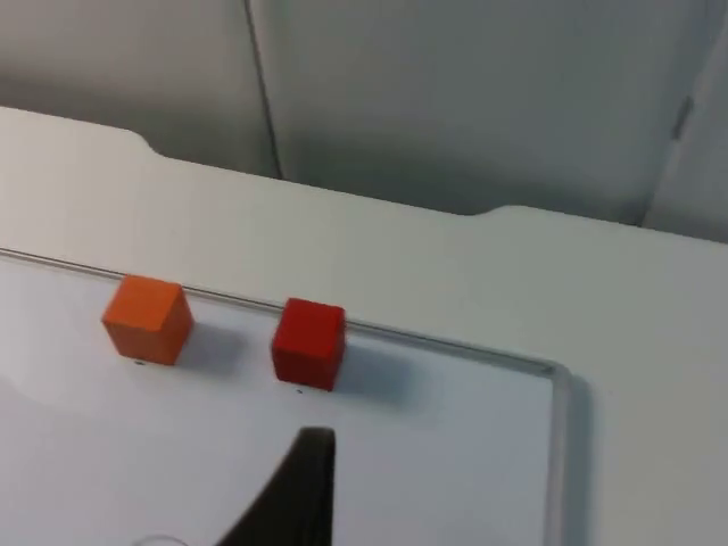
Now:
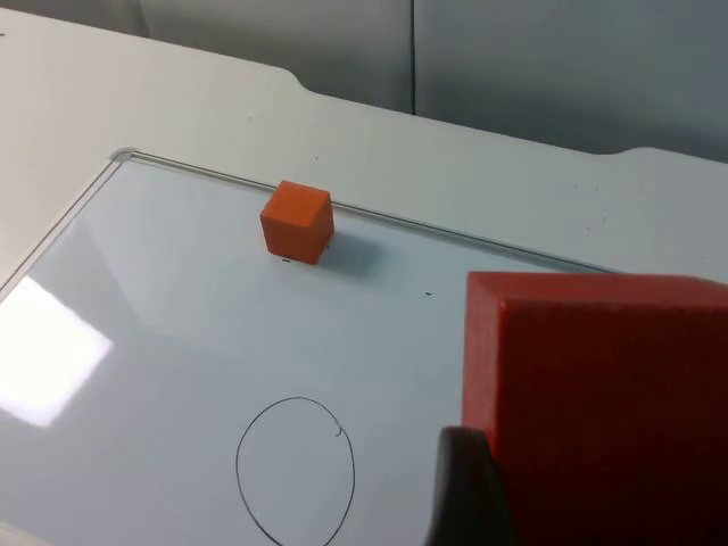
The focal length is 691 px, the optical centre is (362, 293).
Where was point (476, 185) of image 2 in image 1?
[345, 257]
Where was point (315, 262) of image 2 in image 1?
[173, 362]
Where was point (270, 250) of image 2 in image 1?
[119, 352]
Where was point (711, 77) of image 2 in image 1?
[571, 135]
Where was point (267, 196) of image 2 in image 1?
[112, 287]
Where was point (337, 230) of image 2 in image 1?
[197, 322]
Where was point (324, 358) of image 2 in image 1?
[185, 481]
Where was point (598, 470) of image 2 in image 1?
out of view
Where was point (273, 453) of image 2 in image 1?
out of view
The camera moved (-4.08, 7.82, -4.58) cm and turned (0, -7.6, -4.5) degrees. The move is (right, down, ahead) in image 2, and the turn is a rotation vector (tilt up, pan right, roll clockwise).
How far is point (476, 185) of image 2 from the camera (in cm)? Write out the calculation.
Match in image 1: (345, 257)
Lens distortion: small
Without the rotation = (345, 257) rotated by (0, 7.6, 4.5) degrees = (440, 259)
Disparity in y = 259 - 185 = 74 px
Pixels from centre = 259 - 293 = -34 px
Depth = (focal length * move down - pixels from centre * move ahead) / disparity = (691 * 7.82 - (-34) * (-4.58)) / 74 = (5403.62 - 155.72) / 74 = 5247.9 / 74 = 70.9 cm
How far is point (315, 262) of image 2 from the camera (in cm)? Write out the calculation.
Match in image 1: (173, 362)
Lens distortion: small
Without the rotation = (173, 362) rotated by (0, 7.6, 4.5) degrees = (264, 349)
Disparity in y = 349 - 262 = 87 px
Pixels from centre = 349 - 293 = 56 px
Depth = (focal length * move down - pixels from centre * move ahead) / disparity = (691 * 7.82 - 56 * (-4.58)) / 87 = (5403.62 - (-256.48)) / 87 = 5660.1 / 87 = 65.1 cm
